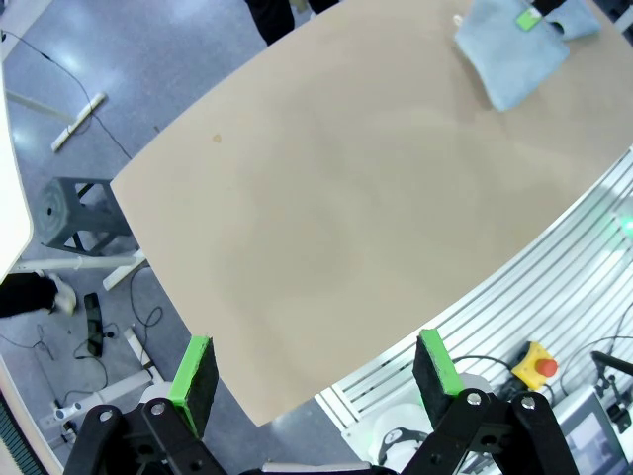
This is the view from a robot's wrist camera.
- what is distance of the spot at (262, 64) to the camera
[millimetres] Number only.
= 647
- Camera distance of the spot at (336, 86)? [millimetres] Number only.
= 620
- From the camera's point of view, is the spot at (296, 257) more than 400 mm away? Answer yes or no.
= Yes.
